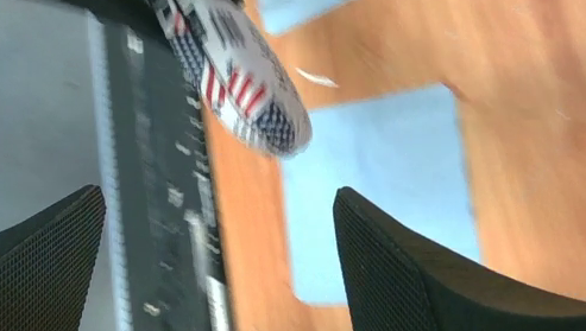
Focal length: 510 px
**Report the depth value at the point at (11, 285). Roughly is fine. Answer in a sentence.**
The point at (11, 285) lies at roughly 86 mm from the camera.

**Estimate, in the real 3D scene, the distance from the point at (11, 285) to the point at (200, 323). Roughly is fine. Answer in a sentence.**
A straight line from the point at (11, 285) to the point at (200, 323) would be 371 mm long.

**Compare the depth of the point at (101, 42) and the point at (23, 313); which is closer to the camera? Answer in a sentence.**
When the point at (101, 42) and the point at (23, 313) are compared by distance to the camera, the closer is the point at (23, 313).

